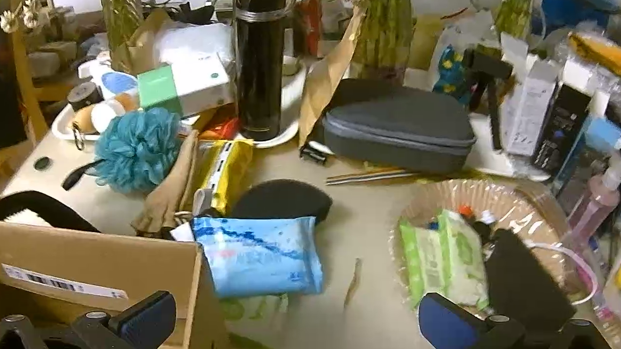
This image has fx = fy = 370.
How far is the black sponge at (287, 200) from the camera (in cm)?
41.0
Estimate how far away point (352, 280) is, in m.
0.397
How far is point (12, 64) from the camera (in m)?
0.628
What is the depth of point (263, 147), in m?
0.543
